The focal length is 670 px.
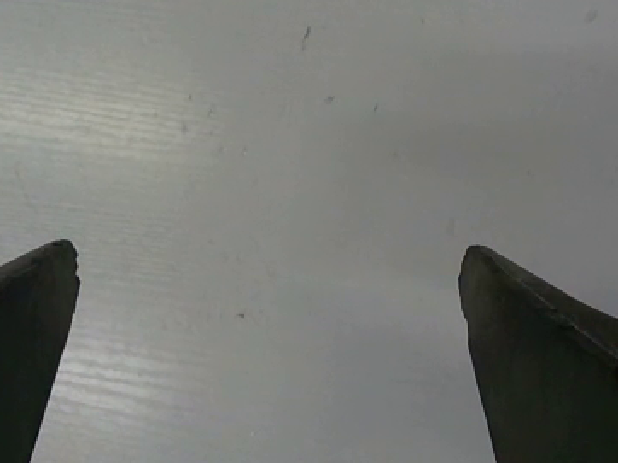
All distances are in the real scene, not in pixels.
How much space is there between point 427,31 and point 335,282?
0.373 ft

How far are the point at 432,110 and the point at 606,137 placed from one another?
0.073m

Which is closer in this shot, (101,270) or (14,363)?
(14,363)

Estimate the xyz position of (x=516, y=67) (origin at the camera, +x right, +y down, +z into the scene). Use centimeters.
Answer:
(8.7, -6.9, 28.0)

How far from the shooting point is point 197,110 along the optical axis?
0.288 m

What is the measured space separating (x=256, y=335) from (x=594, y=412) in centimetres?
21.3

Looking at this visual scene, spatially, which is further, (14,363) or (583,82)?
(583,82)

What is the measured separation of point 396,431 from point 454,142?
0.403ft

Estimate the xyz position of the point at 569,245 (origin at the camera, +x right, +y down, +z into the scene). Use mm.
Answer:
(108, 5, 282)

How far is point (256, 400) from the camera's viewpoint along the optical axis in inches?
11.42

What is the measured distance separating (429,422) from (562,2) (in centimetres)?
18.5

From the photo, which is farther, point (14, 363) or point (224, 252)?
point (224, 252)

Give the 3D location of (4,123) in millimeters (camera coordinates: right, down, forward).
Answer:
(-136, -48, 292)

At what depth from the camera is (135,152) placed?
29.0 centimetres

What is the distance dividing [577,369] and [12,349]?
9.1cm

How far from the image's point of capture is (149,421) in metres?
0.293

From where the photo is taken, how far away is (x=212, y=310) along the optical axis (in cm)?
29.0

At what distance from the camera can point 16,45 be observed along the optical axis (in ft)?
0.955

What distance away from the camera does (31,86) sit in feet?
0.956

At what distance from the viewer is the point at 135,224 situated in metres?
0.291

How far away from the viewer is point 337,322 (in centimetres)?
28.7
